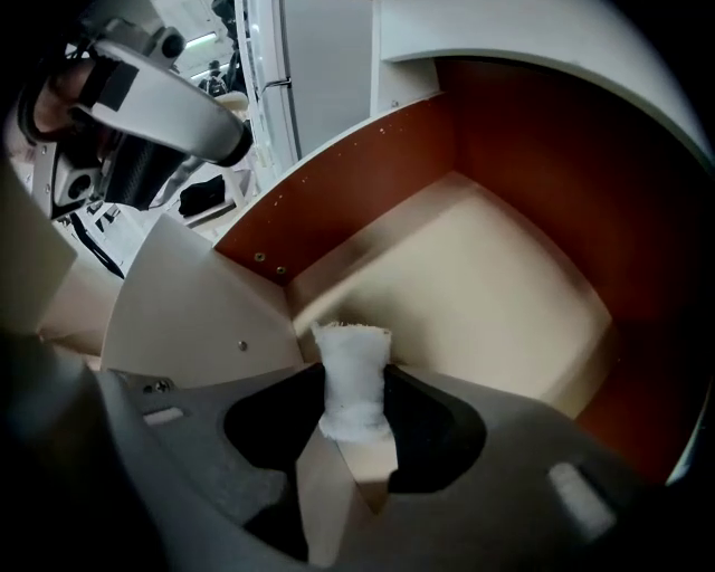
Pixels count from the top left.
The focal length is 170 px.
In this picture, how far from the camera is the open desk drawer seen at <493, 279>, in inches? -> 4.8 inches
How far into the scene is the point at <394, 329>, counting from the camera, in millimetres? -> 145 millimetres
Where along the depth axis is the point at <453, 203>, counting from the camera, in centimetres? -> 16.4 centimetres
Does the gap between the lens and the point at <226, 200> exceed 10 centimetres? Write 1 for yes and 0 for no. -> 1
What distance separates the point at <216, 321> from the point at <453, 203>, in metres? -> 0.251 metres
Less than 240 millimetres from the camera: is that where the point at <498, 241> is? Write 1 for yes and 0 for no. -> 1
